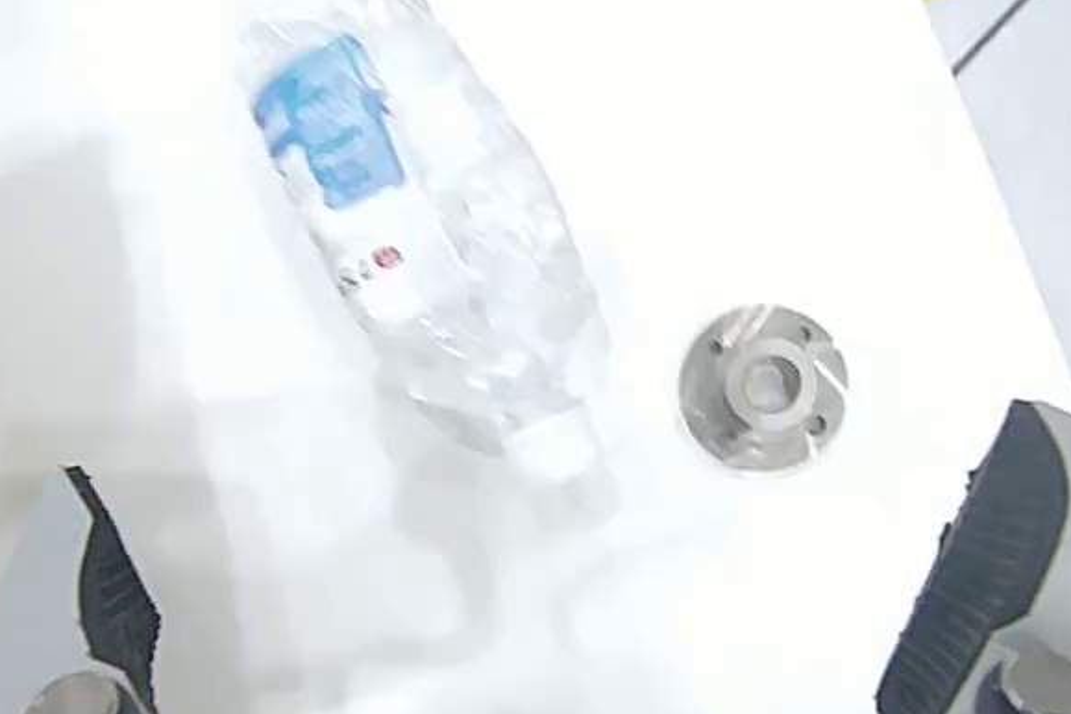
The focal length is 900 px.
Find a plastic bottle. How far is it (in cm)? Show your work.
Pixel: (418, 230)
Endpoints: (329, 278), (537, 160)
Size in the image = sqrt((537 - 329)^2 + (278 - 160)^2) = 239 px
True size ≈ 7.7 cm
Distance from the camera = focal length * true size / size in the image = 900 * 7.7 / 239 = 29.0 cm
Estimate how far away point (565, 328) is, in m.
0.295
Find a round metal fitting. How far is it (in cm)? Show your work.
Pixel: (763, 385)
Endpoints: (679, 388), (848, 388)
Size in the image = 848 - 679 = 169 px
True size ≈ 5.7 cm
Distance from the camera = focal length * true size / size in the image = 900 * 5.7 / 169 = 30.4 cm
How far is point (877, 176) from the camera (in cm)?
31.0
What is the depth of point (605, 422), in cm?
31.4
